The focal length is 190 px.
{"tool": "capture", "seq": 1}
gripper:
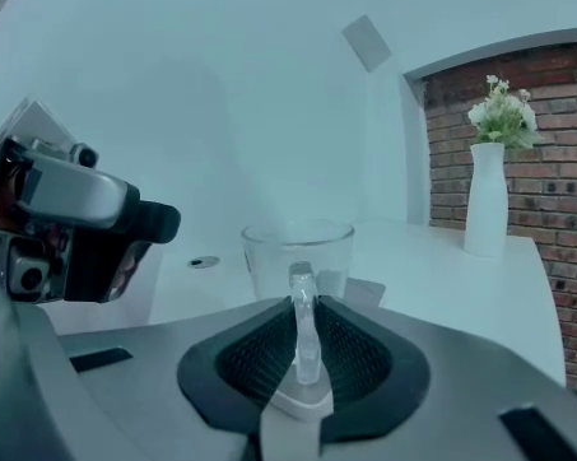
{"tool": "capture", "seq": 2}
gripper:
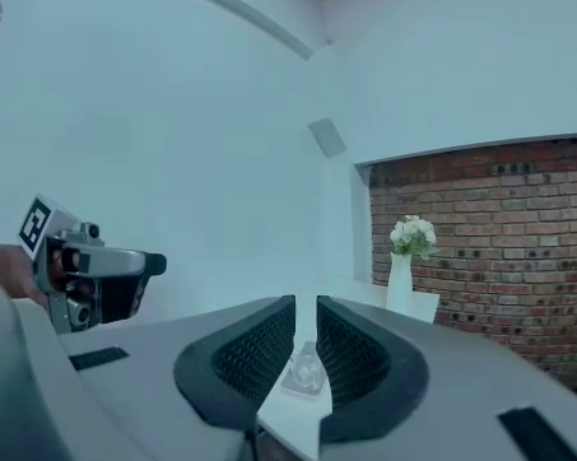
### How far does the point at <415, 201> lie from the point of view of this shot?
The depth is 89.8 centimeters.

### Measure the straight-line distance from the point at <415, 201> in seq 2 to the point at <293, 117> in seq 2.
Looks like 79.7 centimeters.

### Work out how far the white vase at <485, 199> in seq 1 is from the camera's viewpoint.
It's about 27.3 centimeters away.

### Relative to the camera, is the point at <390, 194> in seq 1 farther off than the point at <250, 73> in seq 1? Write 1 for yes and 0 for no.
1

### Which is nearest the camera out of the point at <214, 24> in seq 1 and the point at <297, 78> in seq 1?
That's the point at <214, 24> in seq 1.

